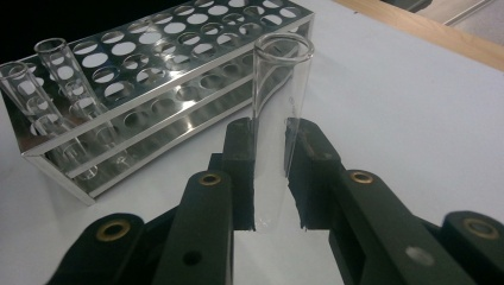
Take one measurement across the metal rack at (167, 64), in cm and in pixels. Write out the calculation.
Physical size ≈ 11.4 cm
Edges: (128, 23), (198, 132)
Size in pixels = √((198 − 128)² + (132 − 23)²) = 130 px
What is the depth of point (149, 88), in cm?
17.6
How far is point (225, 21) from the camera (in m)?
0.225
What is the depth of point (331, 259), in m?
0.173
